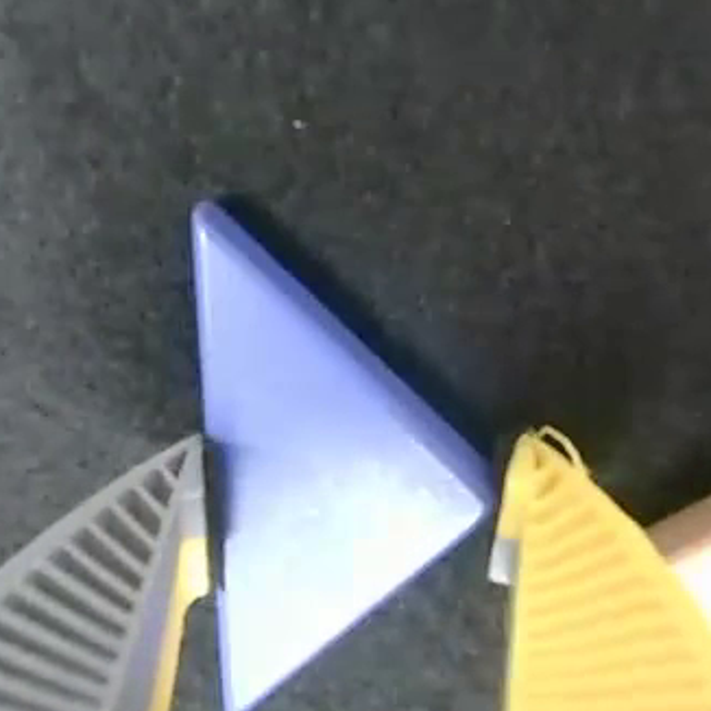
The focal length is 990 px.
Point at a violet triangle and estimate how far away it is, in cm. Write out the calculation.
Position in the image: (308, 439)
Endpoints: (221, 460), (466, 442)
Apparent span = sqrt((466 - 221)^2 + (460 - 442)^2) = 246 px
Real span ≈ 2.7 cm
Distance = focal length * real span / apparent span = 990 * 2.7 / 246 = 10.9 cm
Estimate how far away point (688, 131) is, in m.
0.094
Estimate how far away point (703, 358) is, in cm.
10.2
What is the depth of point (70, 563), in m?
0.099
